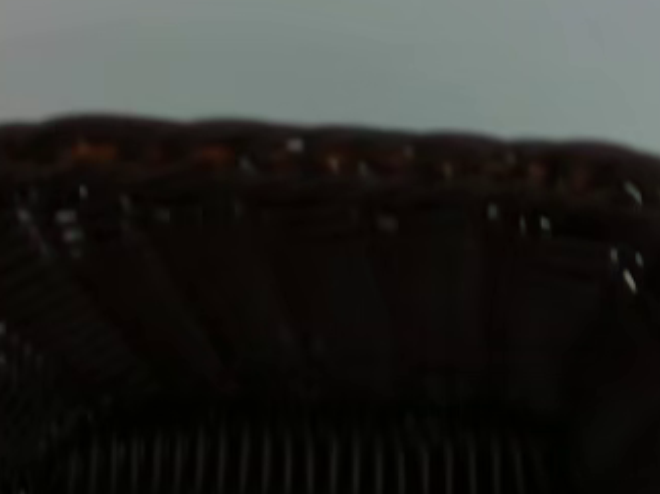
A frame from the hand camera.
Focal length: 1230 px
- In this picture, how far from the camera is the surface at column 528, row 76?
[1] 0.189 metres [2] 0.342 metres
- 2
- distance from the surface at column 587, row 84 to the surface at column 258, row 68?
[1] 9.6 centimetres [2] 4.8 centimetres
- 1
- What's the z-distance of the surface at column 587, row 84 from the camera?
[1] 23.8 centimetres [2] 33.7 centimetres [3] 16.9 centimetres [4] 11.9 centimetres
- 2
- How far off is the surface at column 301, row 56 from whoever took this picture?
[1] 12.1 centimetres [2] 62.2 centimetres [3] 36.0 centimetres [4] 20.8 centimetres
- 3
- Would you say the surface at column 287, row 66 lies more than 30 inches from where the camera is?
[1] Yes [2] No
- 2
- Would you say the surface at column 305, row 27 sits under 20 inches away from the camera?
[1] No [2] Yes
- 2
